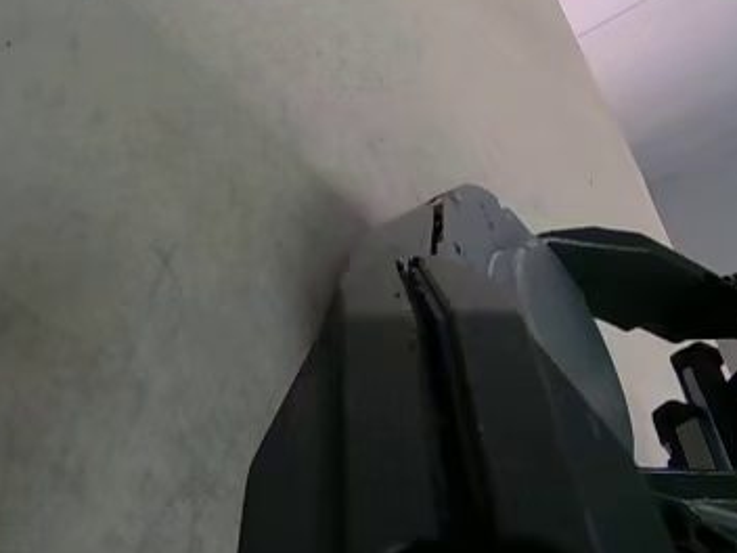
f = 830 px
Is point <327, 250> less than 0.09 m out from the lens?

Nope.

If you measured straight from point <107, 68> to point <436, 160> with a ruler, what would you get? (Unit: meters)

0.161

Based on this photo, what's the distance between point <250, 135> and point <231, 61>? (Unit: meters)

0.023

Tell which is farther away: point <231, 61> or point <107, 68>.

point <231, 61>

